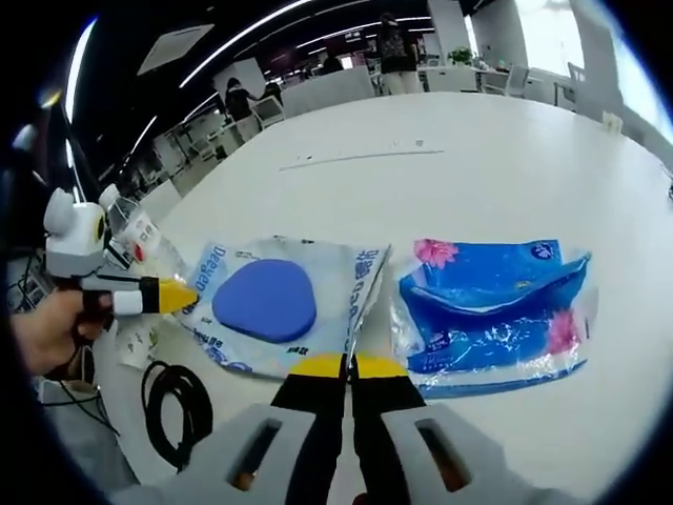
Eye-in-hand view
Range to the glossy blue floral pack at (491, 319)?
0.104 metres.
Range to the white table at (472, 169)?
0.228 metres.
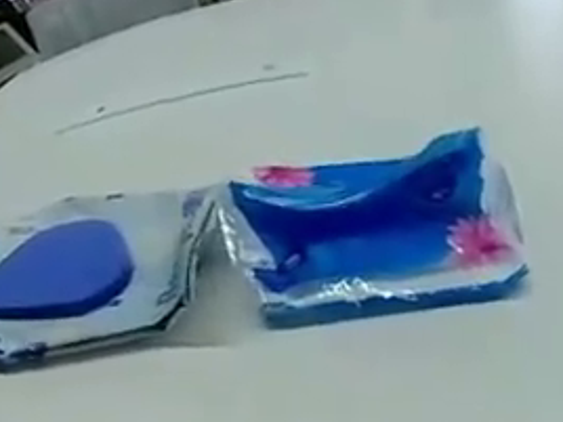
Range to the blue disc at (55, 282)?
0.224 metres.
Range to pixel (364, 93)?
0.369 metres.
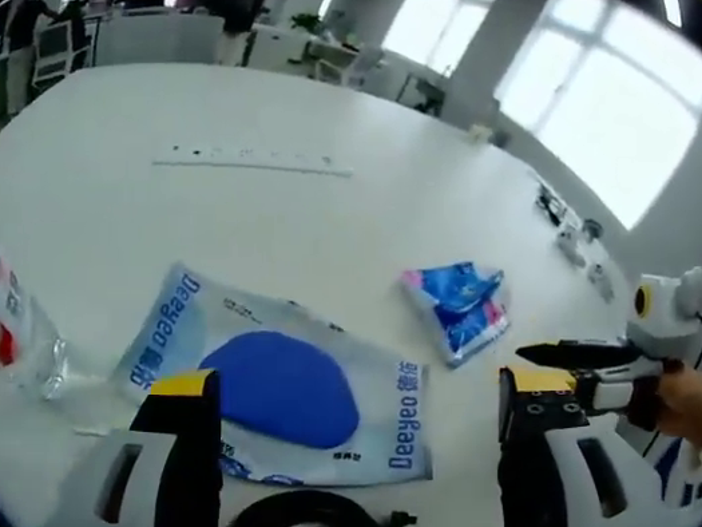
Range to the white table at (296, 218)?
0.305 metres.
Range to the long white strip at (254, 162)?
0.348 metres.
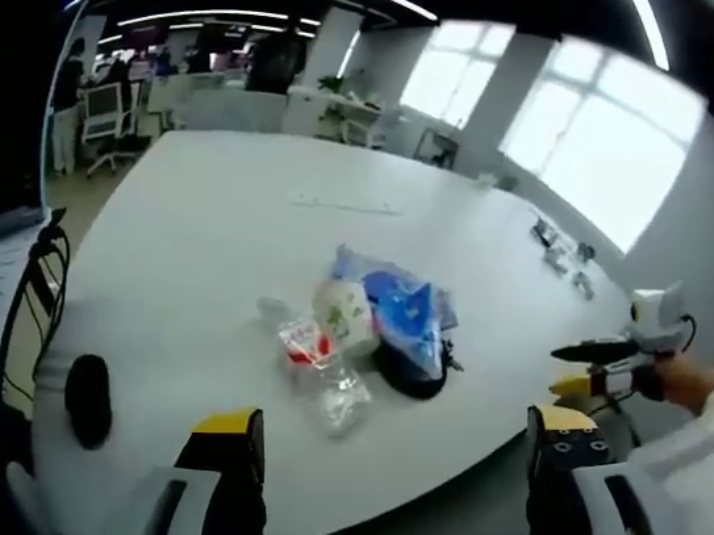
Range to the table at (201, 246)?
0.411 metres.
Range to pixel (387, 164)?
1.073 metres.
